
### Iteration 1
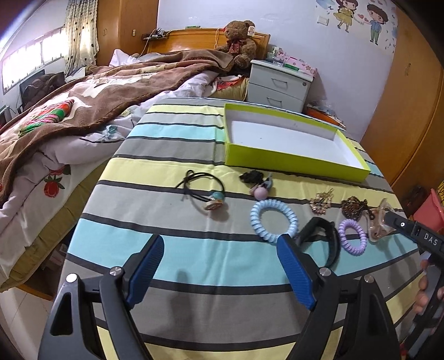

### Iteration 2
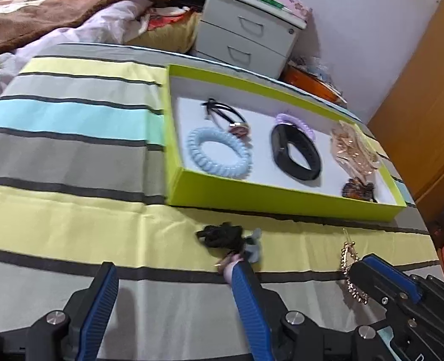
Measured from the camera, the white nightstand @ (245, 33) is 90.8 centimeters away.

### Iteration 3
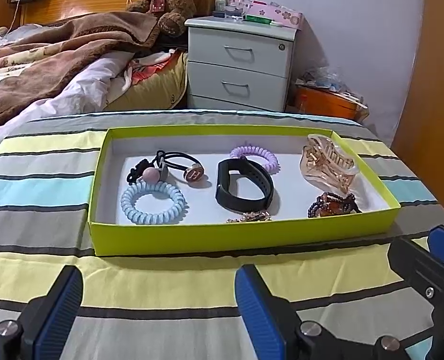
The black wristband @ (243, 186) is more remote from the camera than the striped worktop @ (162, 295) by 10.6 centimeters.
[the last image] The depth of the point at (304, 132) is 35.3 centimeters.
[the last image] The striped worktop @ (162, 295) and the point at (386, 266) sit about 19.7 centimeters from each other.
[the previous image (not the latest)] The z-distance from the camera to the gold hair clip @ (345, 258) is 19.0 centimeters.
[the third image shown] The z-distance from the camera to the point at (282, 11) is 112.6 centimeters.
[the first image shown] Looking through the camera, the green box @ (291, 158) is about 20.7 centimeters away.
